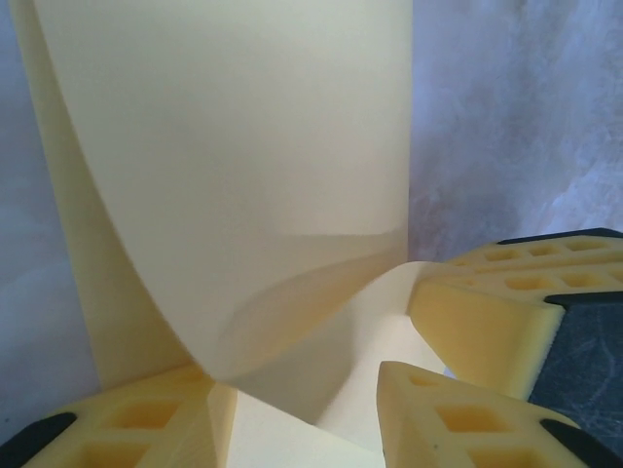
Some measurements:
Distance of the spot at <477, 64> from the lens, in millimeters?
Roughly 136 mm
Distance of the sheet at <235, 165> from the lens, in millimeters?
Roughly 83 mm
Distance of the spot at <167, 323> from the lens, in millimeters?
Roughly 81 mm
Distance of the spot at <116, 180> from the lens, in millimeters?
Roughly 69 mm
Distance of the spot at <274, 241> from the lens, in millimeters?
Roughly 94 mm
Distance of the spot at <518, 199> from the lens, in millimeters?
Roughly 183 mm
